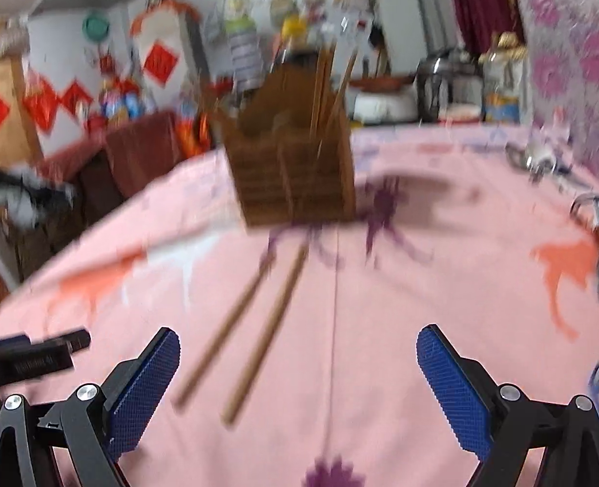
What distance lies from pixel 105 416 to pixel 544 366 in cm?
23.3

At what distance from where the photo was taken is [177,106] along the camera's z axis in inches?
91.65

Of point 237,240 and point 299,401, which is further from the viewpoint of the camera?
point 237,240

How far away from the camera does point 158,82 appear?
87.79 inches

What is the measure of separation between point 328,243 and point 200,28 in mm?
2896

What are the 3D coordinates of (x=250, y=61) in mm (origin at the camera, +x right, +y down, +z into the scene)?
(-378, -1410, 2008)

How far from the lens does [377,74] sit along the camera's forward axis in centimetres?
213.6

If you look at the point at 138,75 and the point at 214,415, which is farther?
the point at 138,75

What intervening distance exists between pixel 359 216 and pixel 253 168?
0.142 m

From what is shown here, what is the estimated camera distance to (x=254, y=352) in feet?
0.706

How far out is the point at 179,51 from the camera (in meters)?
2.047

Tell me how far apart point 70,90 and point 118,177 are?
145.2 centimetres

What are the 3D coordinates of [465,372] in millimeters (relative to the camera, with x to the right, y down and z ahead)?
(51, 39, 75)

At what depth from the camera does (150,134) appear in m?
1.847

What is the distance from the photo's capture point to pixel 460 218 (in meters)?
0.313

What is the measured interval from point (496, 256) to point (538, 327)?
0.092 meters

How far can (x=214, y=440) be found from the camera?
0.152m

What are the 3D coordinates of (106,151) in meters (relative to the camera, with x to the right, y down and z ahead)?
(-1.156, -0.551, 1.470)

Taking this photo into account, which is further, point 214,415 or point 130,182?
point 130,182

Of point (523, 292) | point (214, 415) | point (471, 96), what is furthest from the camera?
point (471, 96)

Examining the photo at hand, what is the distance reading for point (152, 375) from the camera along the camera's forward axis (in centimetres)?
8.6

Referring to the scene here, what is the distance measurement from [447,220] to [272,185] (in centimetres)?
21.2

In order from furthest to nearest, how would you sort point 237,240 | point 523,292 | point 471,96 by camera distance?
point 471,96 > point 237,240 > point 523,292
